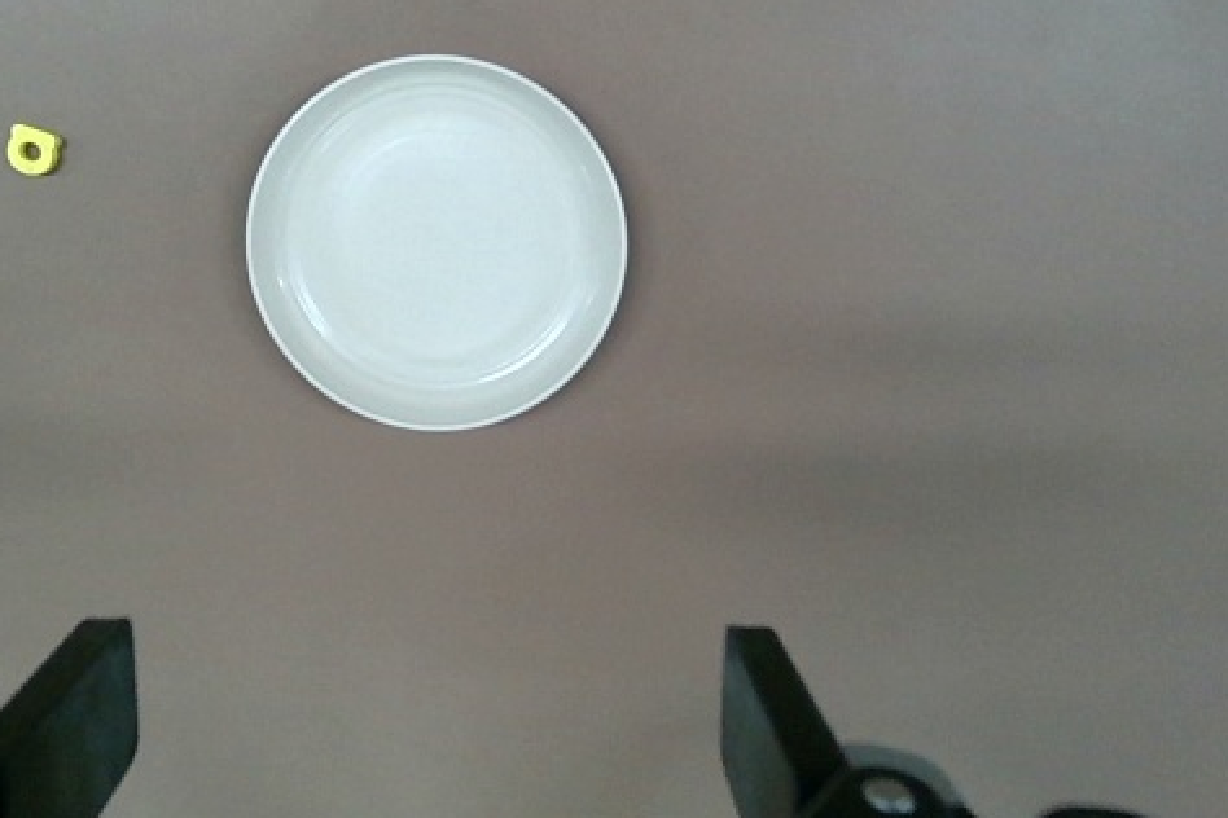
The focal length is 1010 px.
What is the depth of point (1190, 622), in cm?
58.5
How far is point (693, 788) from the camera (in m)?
0.608
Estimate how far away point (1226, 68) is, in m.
0.527
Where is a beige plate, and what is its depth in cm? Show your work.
Position in the image: (291, 317)
Edges: (247, 243), (628, 243)
Size in pixels = 628 - 247 = 381 px
Physical size: about 20.0 cm
Distance from the camera = focal length * physical size / size in pixels = 1010 * 20.0 / 381 = 53.0 cm
